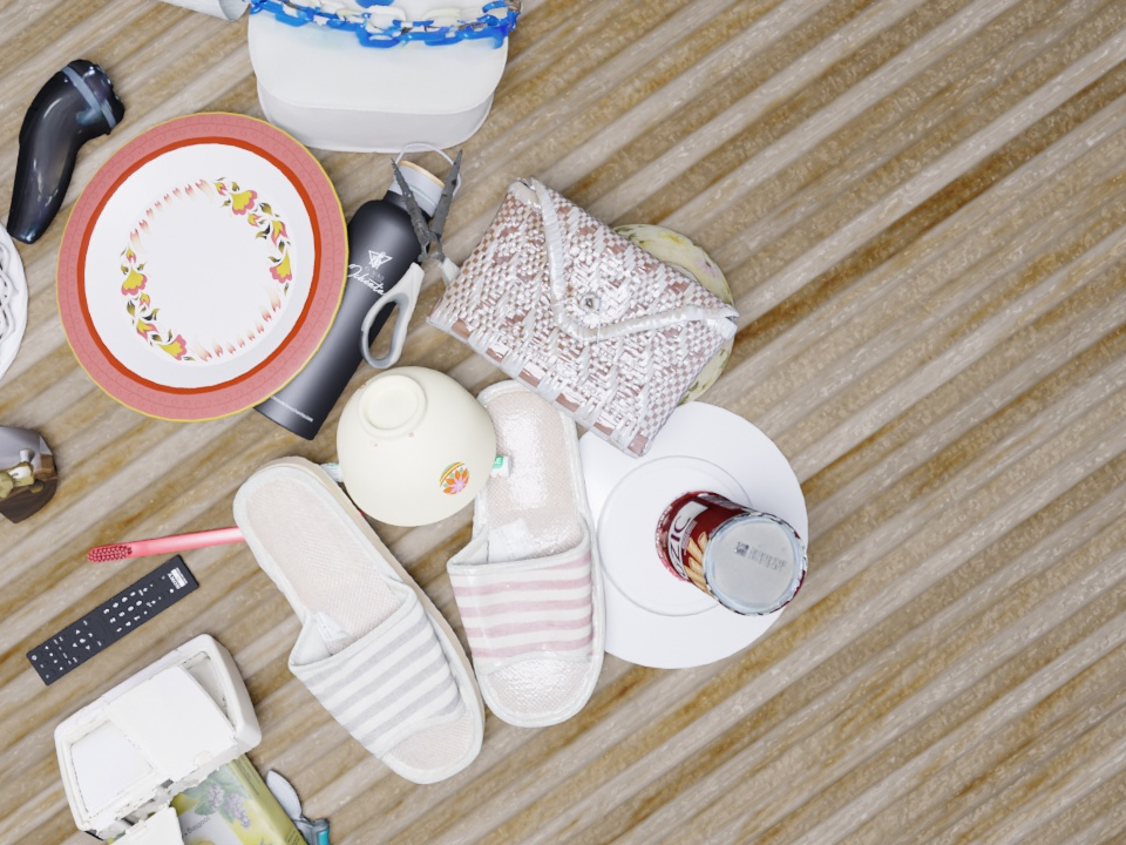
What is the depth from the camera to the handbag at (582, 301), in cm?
74.3
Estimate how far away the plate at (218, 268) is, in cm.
78.7
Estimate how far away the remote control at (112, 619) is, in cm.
82.4
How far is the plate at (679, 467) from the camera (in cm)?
82.6
